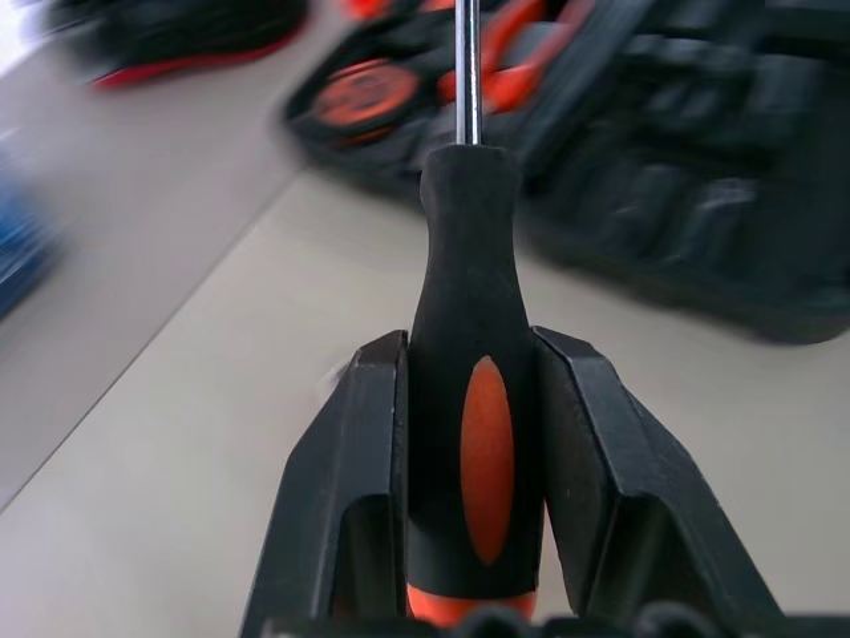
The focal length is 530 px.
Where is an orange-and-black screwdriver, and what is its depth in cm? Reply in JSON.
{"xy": [476, 484], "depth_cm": 7.7}
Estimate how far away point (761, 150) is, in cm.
21.7
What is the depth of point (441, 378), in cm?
8.2
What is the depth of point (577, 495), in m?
0.067
